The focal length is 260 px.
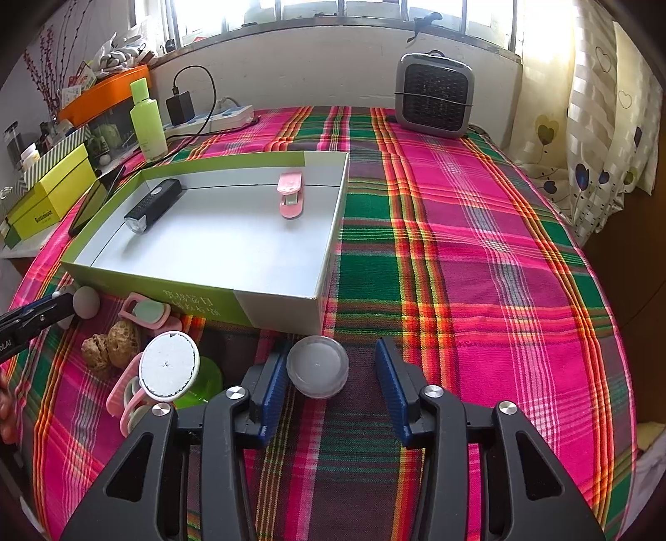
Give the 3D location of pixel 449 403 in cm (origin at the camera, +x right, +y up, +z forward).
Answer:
(3.8, -3.9, 6.9)

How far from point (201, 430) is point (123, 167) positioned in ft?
1.530

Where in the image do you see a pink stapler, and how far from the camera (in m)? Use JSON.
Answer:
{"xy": [291, 195], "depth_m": 0.177}

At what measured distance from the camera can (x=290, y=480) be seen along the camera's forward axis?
87 mm

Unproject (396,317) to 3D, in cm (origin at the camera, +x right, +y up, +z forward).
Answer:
(3.6, -2.1, 13.8)

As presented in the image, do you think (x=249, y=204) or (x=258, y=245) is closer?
(x=258, y=245)

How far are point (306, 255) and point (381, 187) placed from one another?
108 millimetres

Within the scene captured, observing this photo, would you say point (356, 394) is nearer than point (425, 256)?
Yes

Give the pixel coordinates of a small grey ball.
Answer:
(87, 302)

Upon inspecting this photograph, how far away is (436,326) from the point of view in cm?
13.3

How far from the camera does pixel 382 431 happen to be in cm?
10.1

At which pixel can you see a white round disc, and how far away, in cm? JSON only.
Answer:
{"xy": [169, 366], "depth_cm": 9.0}

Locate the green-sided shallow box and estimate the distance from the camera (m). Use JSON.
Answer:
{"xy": [287, 308], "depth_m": 0.113}

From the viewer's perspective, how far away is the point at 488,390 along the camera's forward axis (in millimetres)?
107

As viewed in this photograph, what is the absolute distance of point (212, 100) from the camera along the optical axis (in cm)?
48.3

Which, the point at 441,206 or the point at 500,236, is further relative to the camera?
the point at 441,206

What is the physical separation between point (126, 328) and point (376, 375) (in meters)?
0.140

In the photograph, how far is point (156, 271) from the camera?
0.538ft

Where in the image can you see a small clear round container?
(318, 366)

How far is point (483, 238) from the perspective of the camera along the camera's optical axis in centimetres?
17.8

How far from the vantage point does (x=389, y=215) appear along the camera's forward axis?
0.638 ft

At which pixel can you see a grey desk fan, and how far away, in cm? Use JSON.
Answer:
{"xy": [435, 96], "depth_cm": 27.7}

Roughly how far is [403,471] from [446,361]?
6.1cm
